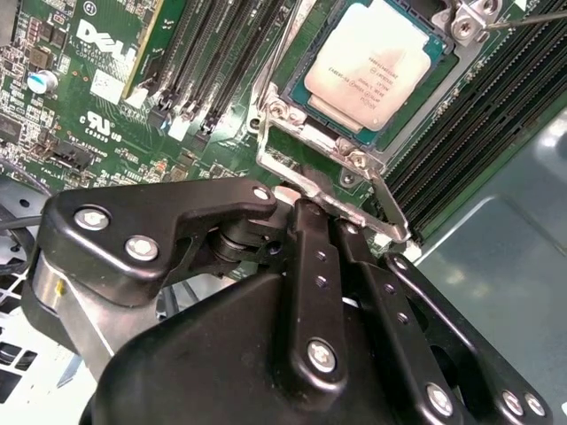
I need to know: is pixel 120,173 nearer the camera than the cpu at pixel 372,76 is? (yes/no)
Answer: no
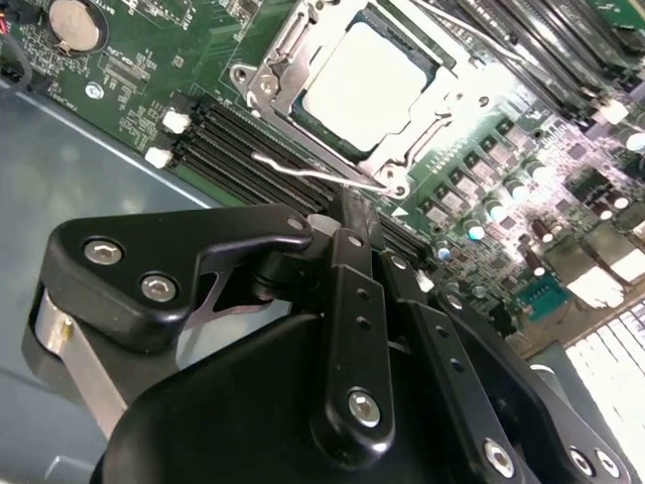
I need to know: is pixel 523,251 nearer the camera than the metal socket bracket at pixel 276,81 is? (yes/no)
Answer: no
